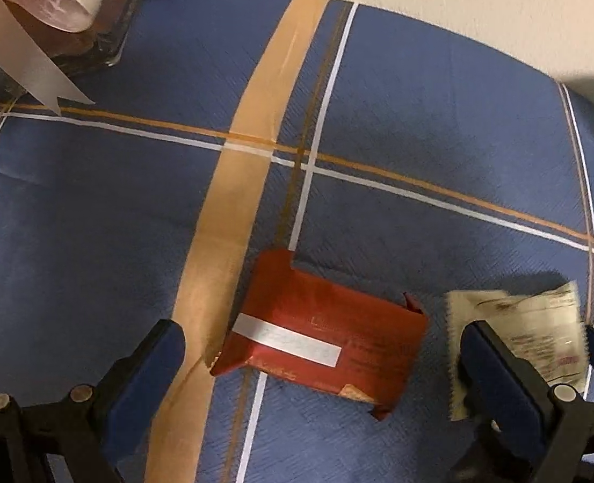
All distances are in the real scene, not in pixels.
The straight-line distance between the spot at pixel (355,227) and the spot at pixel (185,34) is 0.173 m.
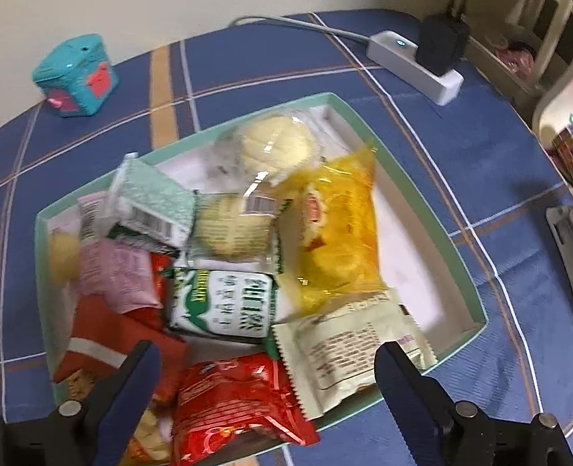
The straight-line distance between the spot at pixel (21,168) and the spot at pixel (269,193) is 0.324 m.
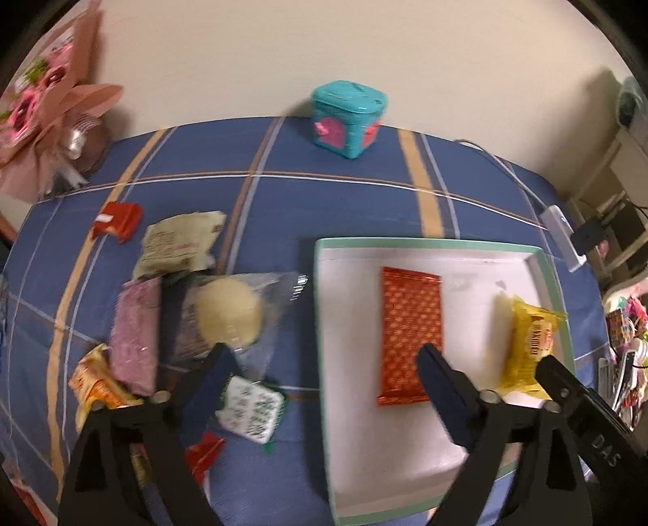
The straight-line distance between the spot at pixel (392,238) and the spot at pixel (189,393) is 0.193 m.
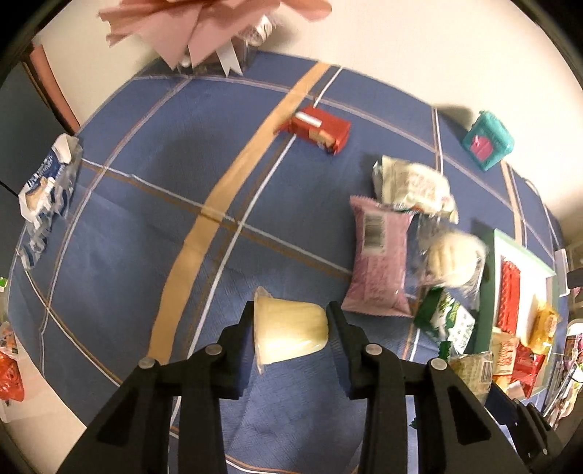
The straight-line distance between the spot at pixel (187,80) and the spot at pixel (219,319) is 0.396 m.
